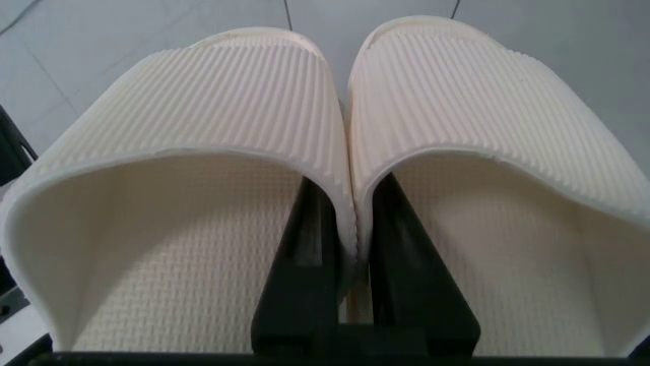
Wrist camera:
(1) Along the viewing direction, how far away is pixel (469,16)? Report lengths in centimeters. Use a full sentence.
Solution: Relative to the camera, pixel (469,16) sits at a depth of 38.7 cm.
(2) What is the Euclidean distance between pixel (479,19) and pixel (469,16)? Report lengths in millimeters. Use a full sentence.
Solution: The vector from pixel (479,19) to pixel (469,16) has a length of 12 mm.
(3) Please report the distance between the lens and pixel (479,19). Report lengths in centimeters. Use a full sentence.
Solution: Looking through the camera, pixel (479,19) is about 38.2 cm away.
